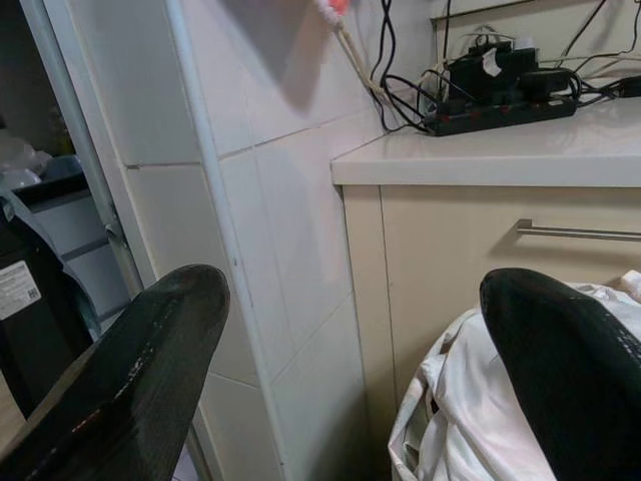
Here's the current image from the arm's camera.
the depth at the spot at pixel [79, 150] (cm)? approx. 42.8cm
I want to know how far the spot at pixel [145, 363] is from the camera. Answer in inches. approx. 2.4in
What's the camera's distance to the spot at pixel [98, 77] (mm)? approx. 387mm
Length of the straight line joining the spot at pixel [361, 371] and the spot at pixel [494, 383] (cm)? approx. 39.0cm
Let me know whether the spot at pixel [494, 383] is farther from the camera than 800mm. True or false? false
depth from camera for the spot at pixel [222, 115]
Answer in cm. approx. 37.5cm
